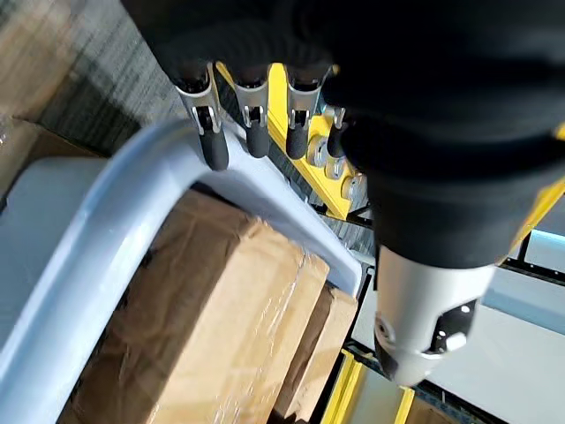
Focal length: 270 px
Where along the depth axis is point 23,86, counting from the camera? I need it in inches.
Approximately 13.6 inches
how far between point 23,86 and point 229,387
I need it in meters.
Approximately 0.456 meters
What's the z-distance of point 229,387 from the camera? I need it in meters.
Approximately 0.181 meters
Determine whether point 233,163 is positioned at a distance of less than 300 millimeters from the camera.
Yes
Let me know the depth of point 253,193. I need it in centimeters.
Approximately 16.8 centimeters
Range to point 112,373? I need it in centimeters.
Approximately 14.0 centimeters
